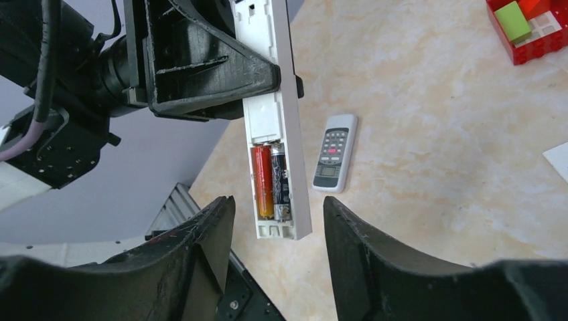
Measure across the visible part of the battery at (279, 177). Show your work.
Actual span: about 4.6 cm
Opposite edges: (277, 143), (283, 221)
Span in the image = sqrt((283 - 277)^2 + (221 - 143)^2) = 78 px
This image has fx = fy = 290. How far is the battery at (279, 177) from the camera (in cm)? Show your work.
Distance = focal length * actual span / span in the image = 290 * 4.6 / 78 = 17.1 cm
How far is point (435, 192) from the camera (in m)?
0.364
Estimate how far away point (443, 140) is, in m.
0.382
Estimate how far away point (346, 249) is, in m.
0.092
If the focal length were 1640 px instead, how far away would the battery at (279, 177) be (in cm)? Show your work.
Distance = focal length * actual span / span in the image = 1640 * 4.6 / 78 = 96.7 cm
